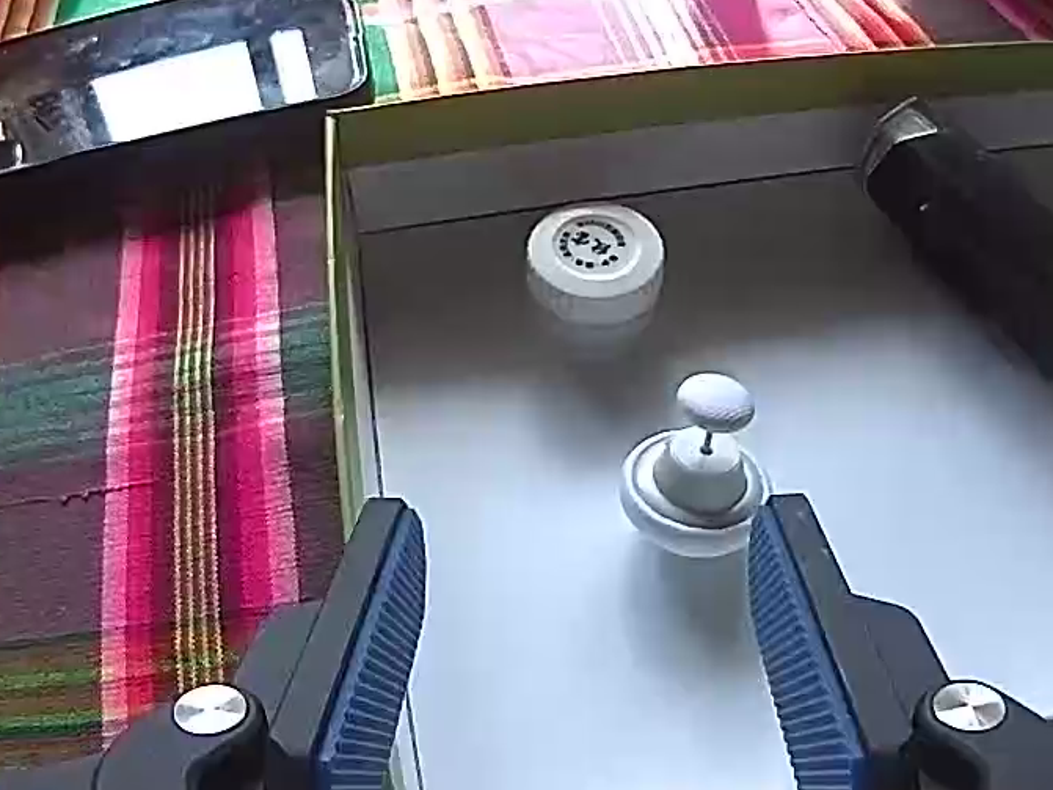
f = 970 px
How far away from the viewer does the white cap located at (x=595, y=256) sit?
18.8 cm
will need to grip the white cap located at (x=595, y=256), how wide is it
2.6 cm
